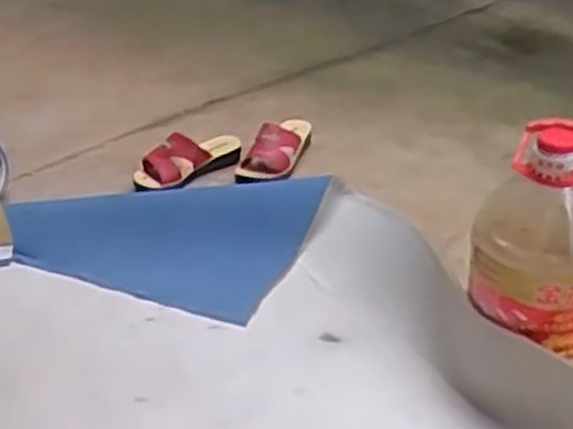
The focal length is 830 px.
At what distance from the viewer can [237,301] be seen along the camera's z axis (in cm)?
122.6

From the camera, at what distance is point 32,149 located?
162.3 centimetres

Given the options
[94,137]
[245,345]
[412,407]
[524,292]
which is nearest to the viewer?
[524,292]

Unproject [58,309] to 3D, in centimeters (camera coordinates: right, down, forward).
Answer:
(-33.7, 14.1, 121.0)

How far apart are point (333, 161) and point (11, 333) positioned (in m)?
0.69

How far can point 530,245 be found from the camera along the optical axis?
3.095 ft

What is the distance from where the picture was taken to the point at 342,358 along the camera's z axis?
1128mm

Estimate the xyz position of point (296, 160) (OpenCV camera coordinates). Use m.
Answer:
(0.016, -0.100, 1.541)

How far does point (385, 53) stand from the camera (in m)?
1.92

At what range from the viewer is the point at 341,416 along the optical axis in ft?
3.43

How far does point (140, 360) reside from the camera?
3.674ft

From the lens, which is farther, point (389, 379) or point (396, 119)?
point (396, 119)

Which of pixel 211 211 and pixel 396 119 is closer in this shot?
pixel 211 211

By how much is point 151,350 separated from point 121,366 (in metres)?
0.05

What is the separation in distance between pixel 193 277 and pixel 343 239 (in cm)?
23.6

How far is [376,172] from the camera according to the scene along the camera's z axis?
1.58 metres

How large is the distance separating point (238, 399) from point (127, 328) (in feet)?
0.68

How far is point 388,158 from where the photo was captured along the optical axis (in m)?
1.60

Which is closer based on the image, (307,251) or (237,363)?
(237,363)

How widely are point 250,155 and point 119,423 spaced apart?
59.5 cm

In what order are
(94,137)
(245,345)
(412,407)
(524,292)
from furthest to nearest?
(94,137), (245,345), (412,407), (524,292)

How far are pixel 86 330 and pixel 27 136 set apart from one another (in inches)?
24.93

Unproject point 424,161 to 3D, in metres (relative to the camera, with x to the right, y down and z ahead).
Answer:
(0.251, -0.099, 1.581)
